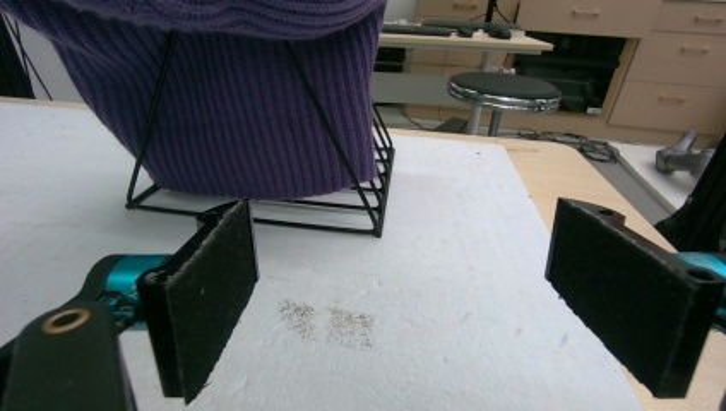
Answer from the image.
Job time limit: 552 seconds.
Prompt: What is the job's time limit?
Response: 552 seconds

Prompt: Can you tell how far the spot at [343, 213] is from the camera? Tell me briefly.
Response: 0.286 meters.

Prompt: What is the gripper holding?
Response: The gripper isn't holding anything.

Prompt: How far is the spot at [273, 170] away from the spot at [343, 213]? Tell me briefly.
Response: approx 0.064 meters

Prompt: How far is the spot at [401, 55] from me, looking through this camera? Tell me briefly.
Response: The spot at [401, 55] sits about 2.341 meters away.

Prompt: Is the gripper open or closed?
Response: It is open.

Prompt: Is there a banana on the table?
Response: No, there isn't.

